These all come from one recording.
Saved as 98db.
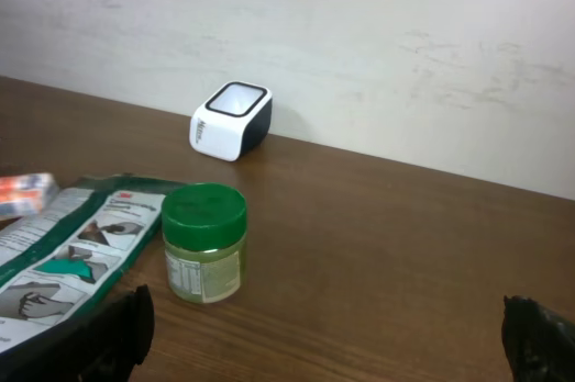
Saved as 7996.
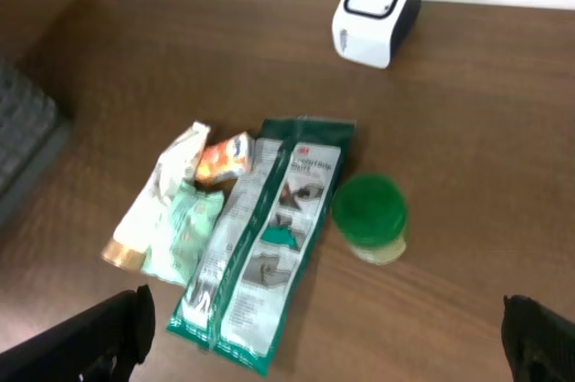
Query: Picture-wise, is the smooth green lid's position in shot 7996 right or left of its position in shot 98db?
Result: right
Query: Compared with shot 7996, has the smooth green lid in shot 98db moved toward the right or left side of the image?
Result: left
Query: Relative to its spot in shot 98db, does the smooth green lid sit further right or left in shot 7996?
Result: right
